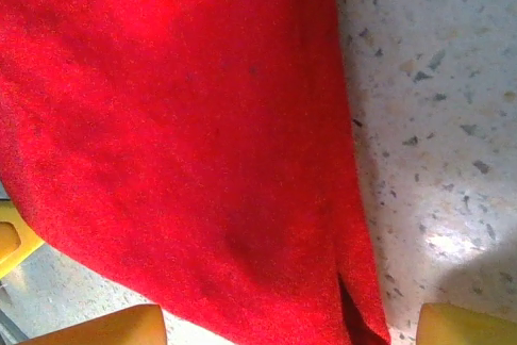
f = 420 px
Operator: What move in the plane at right angles to the fingers makes the tool tip face the red fabric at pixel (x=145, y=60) head-on (inches)?
Robot: left 1.6, up 1.9
Operator: Where along the depth axis is the red fabric, counting from the camera (inches)?
Robot: 4.6
